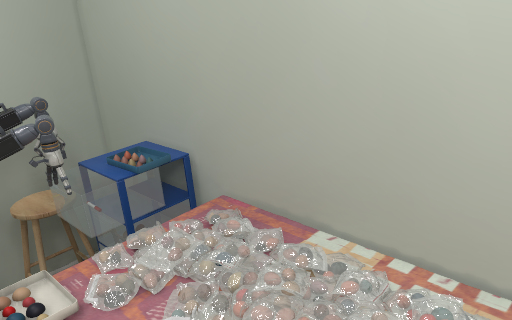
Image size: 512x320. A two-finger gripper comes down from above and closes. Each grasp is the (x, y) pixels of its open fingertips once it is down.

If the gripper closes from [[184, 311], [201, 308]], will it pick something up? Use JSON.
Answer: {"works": true}

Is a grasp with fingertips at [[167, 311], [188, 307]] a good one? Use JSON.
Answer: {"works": false, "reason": "finger_hits_object"}

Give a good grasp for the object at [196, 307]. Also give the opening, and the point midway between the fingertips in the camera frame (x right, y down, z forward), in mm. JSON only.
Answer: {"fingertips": [[182, 314], [203, 309]], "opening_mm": 60, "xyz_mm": [-178, 429, 1250]}

